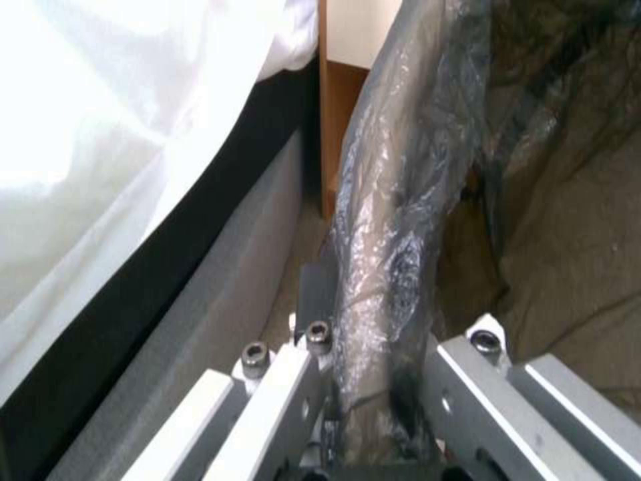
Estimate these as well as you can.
Which one is less deep in the scene, the point at (565, 397) or the point at (337, 39)?
[a] the point at (337, 39)
[b] the point at (565, 397)
Answer: b
Say whether the point at (506, 401) is located less than 20cm from the camera that shot this.
[a] No
[b] Yes
Answer: b
Camera distance of the point at (451, 399)?
[a] 8.3cm
[b] 4.7cm
[c] 2.6cm
[d] 1.5cm
Answer: a
